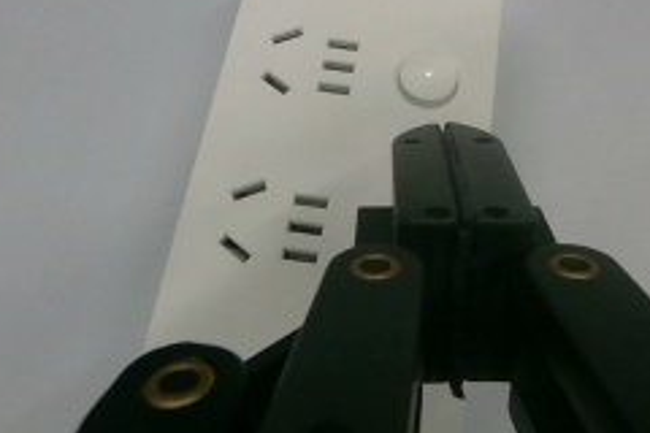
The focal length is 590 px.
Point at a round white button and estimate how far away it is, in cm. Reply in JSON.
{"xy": [431, 71], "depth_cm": 15.0}
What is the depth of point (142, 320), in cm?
15.5
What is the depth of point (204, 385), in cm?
6.1
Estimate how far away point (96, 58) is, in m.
0.185
